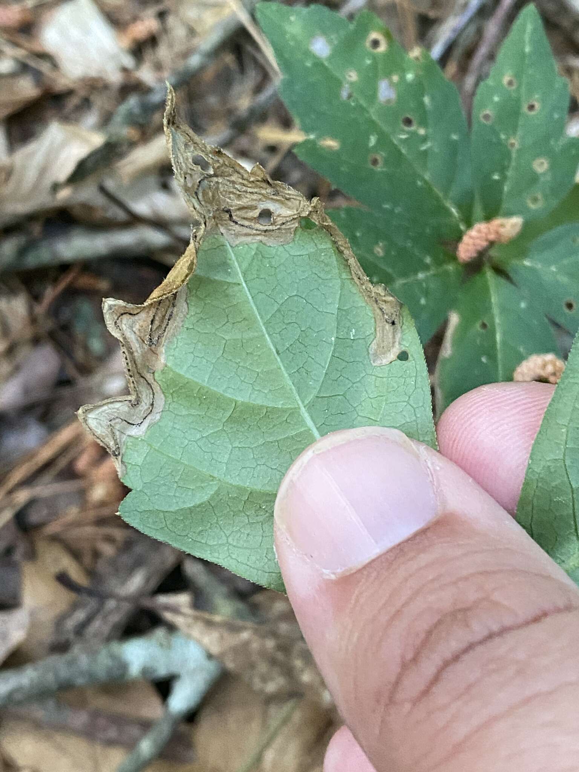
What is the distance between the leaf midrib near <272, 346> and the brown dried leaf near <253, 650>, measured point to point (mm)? 69
